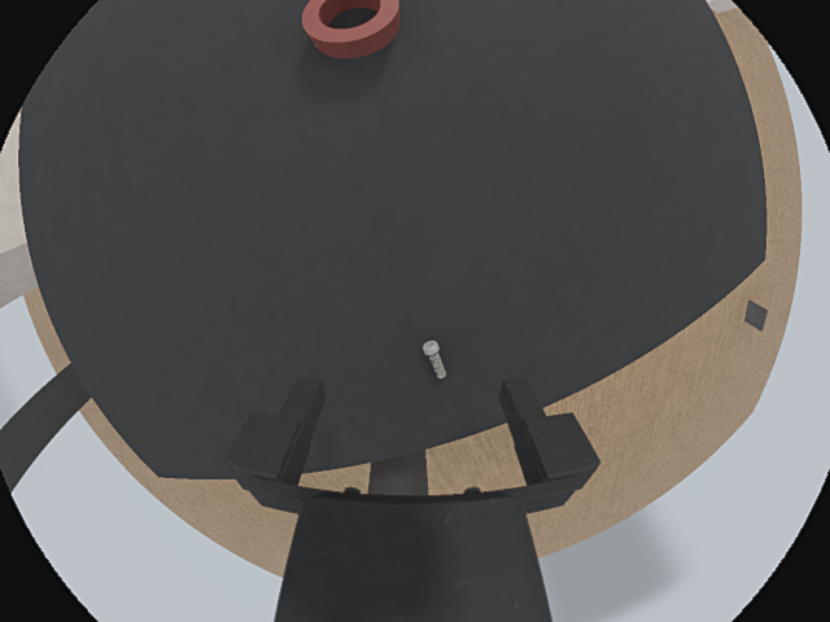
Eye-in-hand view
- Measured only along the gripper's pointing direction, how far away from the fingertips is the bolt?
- 1.3 in.
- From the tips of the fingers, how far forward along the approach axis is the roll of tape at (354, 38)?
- 1.1 in.
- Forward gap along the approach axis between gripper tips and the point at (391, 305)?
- 1.6 in.
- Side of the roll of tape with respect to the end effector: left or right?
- Left.
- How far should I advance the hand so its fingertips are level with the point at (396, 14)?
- 1.1 in.
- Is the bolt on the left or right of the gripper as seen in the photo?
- Right.
